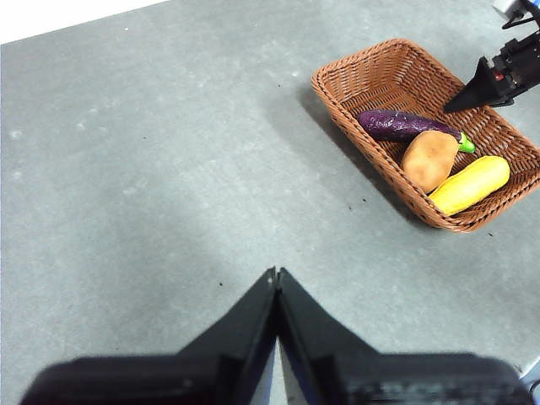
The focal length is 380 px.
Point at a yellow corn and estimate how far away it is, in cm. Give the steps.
Pixel: (472, 185)
Edges: (462, 169), (481, 200)
Size in the image = sqrt((481 - 462)**2 + (200 - 169)**2) = 36 px
Physical size ~ 4.4 cm
Depth = focal length * physical size / size in the image = 380 * 4.4 / 36 = 46.4 cm
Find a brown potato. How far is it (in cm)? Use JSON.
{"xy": [429, 159], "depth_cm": 47.6}
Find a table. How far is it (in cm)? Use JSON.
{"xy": [170, 169], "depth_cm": 50.7}
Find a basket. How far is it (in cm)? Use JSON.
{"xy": [390, 171], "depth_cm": 46.6}
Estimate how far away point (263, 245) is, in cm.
45.7
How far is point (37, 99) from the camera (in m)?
0.554
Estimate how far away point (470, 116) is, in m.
0.543
